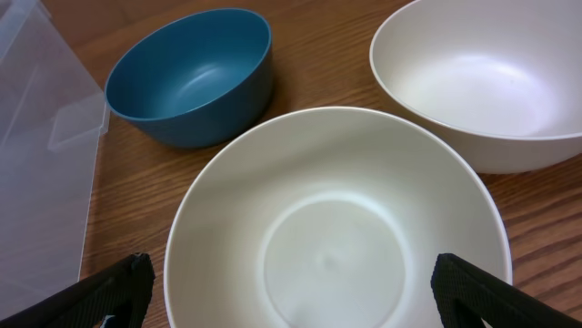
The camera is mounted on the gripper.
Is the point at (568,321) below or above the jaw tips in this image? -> In the image, the point at (568,321) is below the jaw tips.
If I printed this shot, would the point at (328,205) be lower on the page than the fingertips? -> No.
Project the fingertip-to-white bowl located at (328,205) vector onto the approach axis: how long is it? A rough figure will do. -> Approximately 0.12m.
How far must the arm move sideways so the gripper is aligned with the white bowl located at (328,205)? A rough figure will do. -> 0.03m to the right or so.
